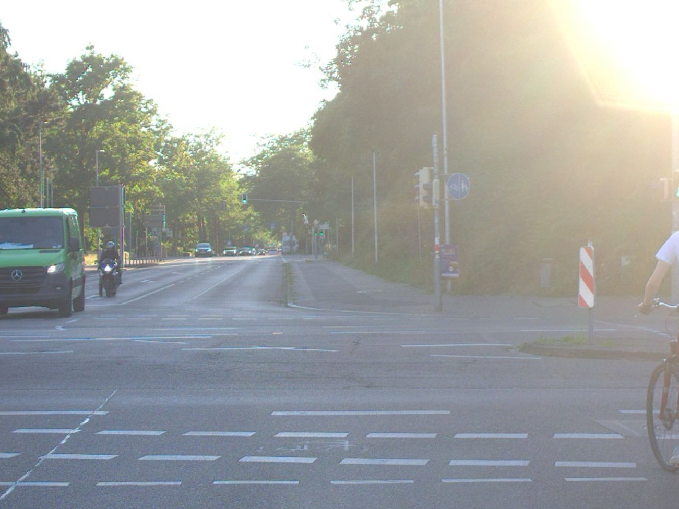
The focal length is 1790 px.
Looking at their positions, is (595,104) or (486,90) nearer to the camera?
(595,104)

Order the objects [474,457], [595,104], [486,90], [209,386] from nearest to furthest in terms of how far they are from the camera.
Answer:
[474,457]
[209,386]
[595,104]
[486,90]

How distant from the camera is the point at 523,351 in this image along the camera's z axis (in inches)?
911

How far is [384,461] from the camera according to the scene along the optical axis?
40.3 feet

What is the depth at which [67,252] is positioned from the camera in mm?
36881

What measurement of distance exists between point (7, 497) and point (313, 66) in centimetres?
4204

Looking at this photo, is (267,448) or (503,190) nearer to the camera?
(267,448)

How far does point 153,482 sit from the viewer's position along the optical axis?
445 inches

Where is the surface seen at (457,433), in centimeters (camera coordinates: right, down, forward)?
(93, 139, 1396)

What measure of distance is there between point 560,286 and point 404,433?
30403 mm

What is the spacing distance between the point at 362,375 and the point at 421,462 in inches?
296

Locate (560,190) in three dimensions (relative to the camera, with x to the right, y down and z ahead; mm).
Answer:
(5536, -1606, 44889)

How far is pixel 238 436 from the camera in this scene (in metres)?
13.9

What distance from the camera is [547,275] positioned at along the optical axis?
1774 inches

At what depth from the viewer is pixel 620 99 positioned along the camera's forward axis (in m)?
50.1

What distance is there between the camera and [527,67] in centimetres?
5087

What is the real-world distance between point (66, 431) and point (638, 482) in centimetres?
508

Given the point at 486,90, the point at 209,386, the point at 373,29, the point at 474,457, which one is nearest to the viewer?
the point at 474,457

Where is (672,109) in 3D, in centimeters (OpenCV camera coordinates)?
(799, -345, 4300)

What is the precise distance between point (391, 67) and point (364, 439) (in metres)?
37.5

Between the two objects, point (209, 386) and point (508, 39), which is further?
point (508, 39)

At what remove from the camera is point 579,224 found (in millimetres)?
44730

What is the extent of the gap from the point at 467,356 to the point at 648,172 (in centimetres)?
2205
